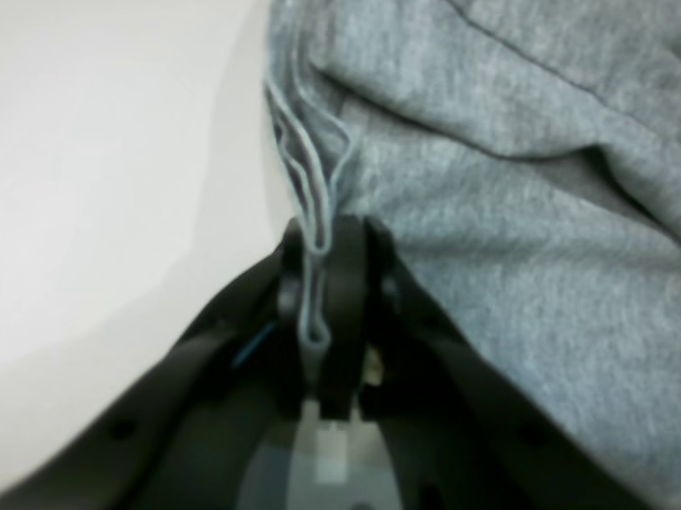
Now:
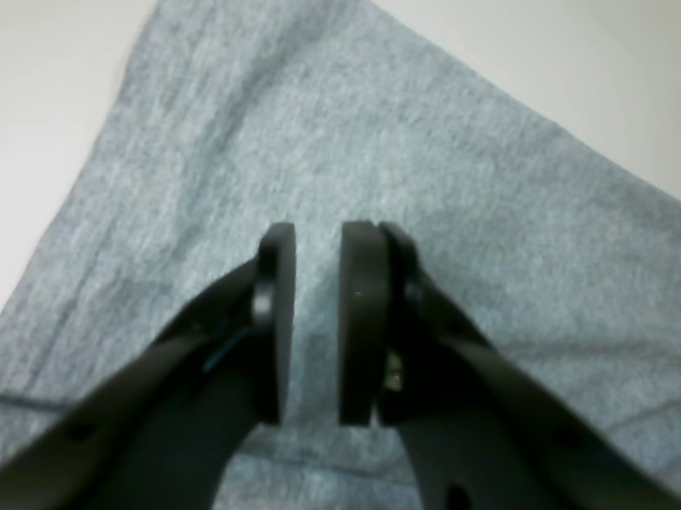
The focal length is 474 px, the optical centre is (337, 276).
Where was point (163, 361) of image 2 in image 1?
on the gripper
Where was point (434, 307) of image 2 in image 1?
on the gripper
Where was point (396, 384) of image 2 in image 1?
on the gripper
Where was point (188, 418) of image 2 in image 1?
on the gripper
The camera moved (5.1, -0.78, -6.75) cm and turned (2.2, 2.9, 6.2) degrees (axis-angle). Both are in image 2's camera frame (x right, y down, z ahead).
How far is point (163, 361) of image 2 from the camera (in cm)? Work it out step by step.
In image 1: it moves with the camera, so can't triangulate
Depth ≈ 7.5 cm
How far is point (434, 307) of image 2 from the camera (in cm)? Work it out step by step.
In image 1: it moves with the camera, so can't triangulate
Depth ≈ 9.0 cm
